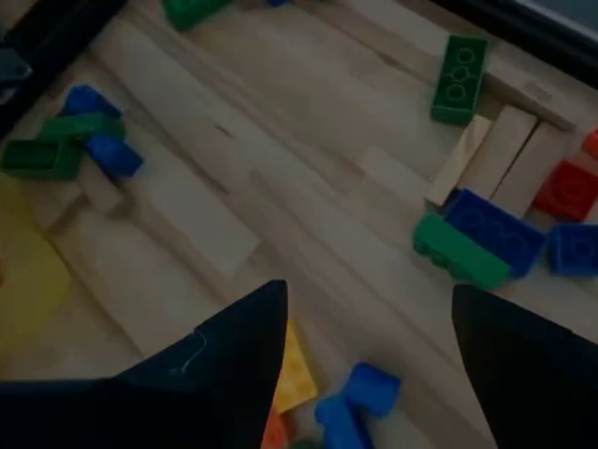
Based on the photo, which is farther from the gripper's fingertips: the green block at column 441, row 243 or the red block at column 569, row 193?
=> the red block
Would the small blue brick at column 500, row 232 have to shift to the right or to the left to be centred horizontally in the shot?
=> left
